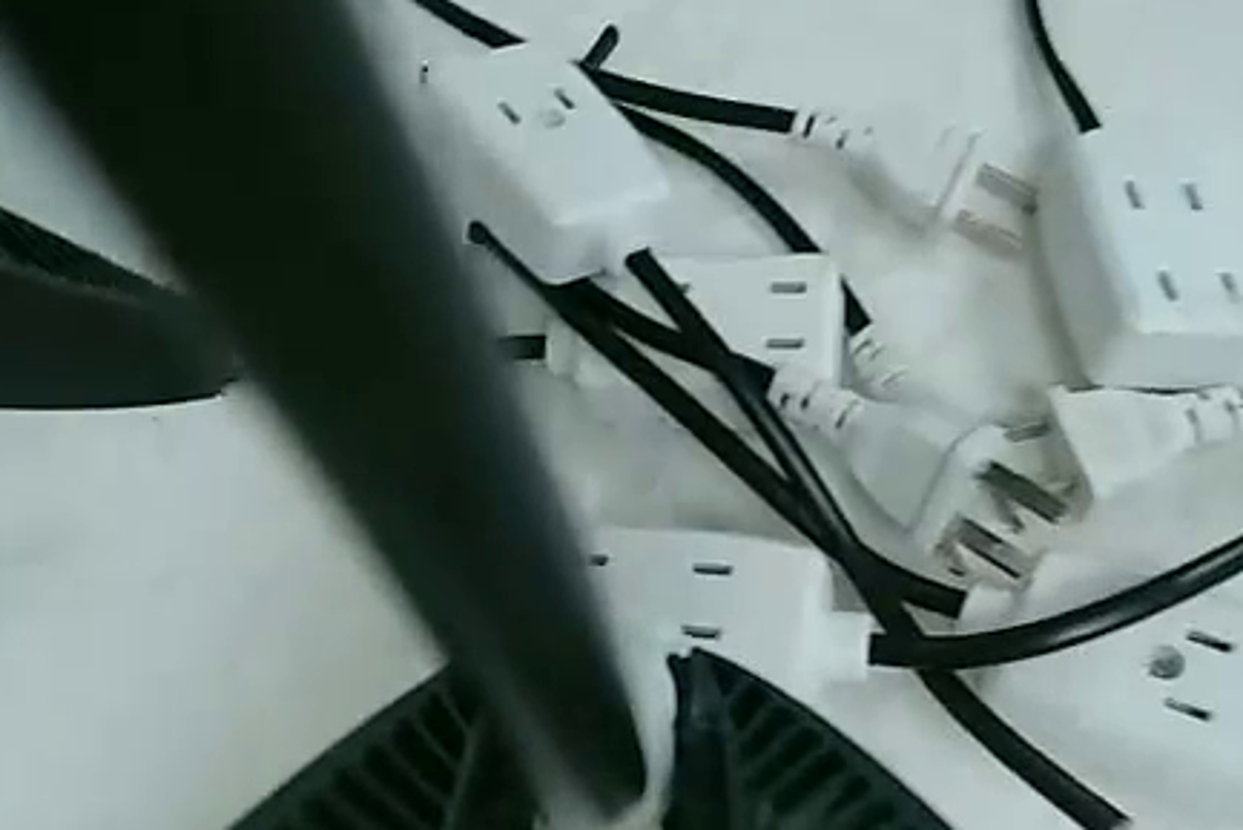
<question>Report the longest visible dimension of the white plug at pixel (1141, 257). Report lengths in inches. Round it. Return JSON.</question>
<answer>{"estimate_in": 2}</answer>
